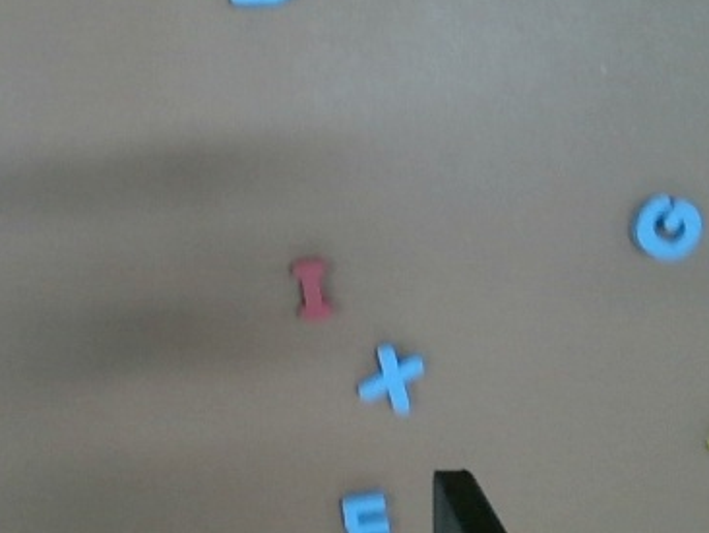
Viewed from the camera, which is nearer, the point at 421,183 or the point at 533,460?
the point at 421,183

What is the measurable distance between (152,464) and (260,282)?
0.408 feet

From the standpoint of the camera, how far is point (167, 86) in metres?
0.379

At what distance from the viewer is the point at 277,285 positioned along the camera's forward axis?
0.406 metres

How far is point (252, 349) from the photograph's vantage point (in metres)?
0.413

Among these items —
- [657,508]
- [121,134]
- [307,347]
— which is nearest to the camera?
[121,134]

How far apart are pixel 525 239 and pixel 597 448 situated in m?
0.124

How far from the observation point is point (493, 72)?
0.387 meters

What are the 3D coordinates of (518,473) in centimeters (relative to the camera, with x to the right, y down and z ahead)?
(8.8, 11.3, 43.5)

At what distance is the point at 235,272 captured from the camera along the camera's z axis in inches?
15.88

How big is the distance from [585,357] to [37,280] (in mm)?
301

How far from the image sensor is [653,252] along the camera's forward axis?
1.325 ft

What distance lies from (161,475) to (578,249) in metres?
0.261

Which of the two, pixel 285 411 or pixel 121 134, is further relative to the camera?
pixel 285 411

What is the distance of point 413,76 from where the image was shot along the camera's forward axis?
385 mm

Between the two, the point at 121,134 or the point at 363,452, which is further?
the point at 363,452

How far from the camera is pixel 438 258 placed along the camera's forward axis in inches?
16.03

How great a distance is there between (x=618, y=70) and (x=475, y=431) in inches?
8.05

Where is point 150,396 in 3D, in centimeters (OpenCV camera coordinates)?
(-11.5, 7.3, 41.7)

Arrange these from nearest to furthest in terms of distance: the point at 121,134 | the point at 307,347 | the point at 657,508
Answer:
the point at 121,134 → the point at 307,347 → the point at 657,508

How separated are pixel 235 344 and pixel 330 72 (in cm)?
15.5

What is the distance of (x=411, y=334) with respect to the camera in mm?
416

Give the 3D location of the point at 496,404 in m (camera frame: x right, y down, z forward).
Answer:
(0.076, 0.074, 0.426)
